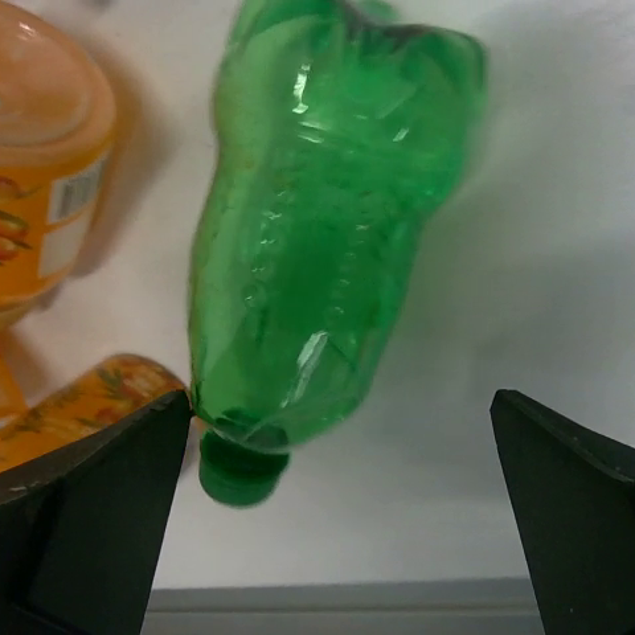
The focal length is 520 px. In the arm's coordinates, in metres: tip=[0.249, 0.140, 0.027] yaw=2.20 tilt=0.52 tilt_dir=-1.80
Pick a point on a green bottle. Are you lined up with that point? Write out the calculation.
Green bottle: at (347, 111)
Going straight down, the gripper lands at: (339, 402)
Gap right in the picture ≈ 0.002 m
Gap up in the picture ≈ 0.077 m
Picture right, in the arm's axes = (cos(yaw), sin(yaw)) = (cos(2.20), sin(2.20)) = (-0.589, 0.808)
Picture up, in the arm's axes = (-sin(yaw), cos(yaw)) = (-0.808, -0.589)
Move = gap right * picture right + gap up * picture up = 0.002 * (-0.589, 0.808) + 0.077 * (-0.808, -0.589) = (-0.063, -0.044) m
Target = tip + move = (0.249, 0.140) + (-0.063, -0.044) = (0.186, 0.096) m
Length of the move = sqrt((-0.063)^2 + (-0.044)^2) = 0.077 m
Lined up (within 0.02 m)? 0.077 >= 0.02, so no
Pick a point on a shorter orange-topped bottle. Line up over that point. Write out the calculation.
Shorter orange-topped bottle: at (15, 105)
Going straight down, the gripper lands at: (339, 402)
Gap right in the picture ≈ -0.085 m
Gap up in the picture ≈ 0.079 m
Picture right, in the arm's axes = (cos(yaw), sin(yaw)) = (cos(2.20), sin(2.20)) = (-0.589, 0.808)
Picture up, in the arm's axes = (-sin(yaw), cos(yaw)) = (-0.808, -0.589)
Move = gap right * picture right + gap up * picture up = -0.085 * (-0.589, 0.808) + 0.079 * (-0.808, -0.589) = (-0.014, -0.115) m
Target = tip + move = (0.249, 0.140) + (-0.014, -0.115) = (0.235, 0.025) m
Length of the move = sqrt((-0.014)^2 + (-0.115)^2) = 0.116 m
Already lined up (within 0.02 m)? 0.116 >= 0.02, so no
